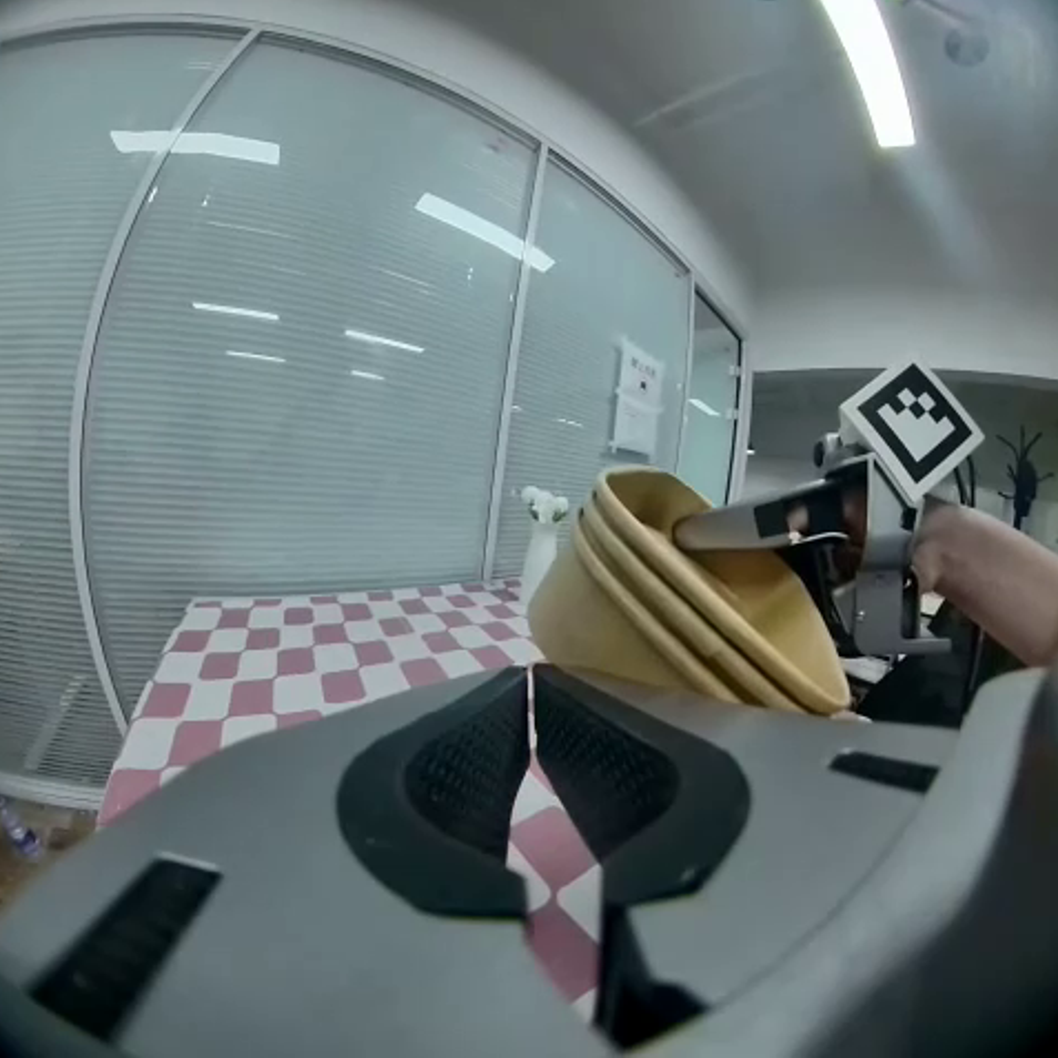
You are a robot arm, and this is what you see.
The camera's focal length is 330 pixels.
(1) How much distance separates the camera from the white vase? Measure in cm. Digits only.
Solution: 86.2
